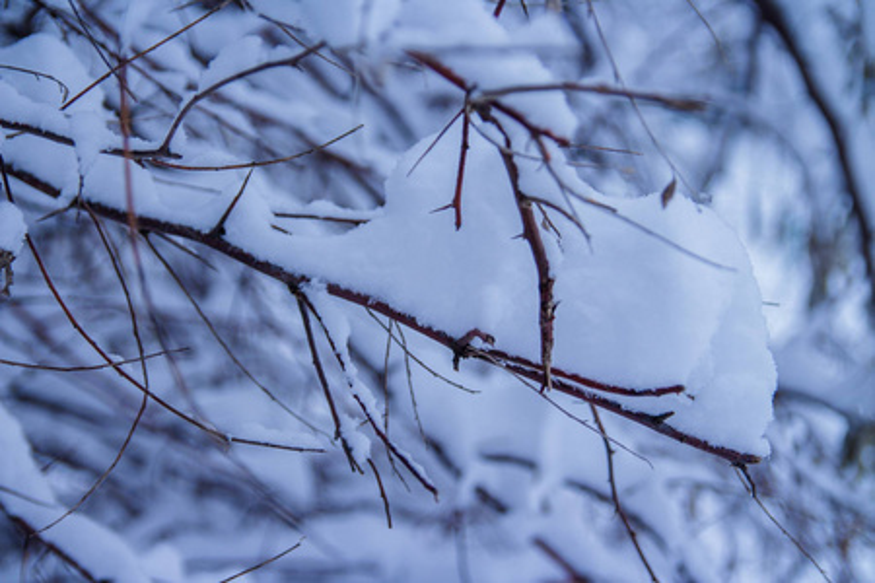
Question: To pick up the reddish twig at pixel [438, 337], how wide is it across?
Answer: 0.5 cm

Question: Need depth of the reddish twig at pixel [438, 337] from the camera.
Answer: 32.8 cm

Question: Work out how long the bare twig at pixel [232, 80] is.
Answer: 7.8 cm

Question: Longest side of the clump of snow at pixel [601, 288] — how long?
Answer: 22.8 cm

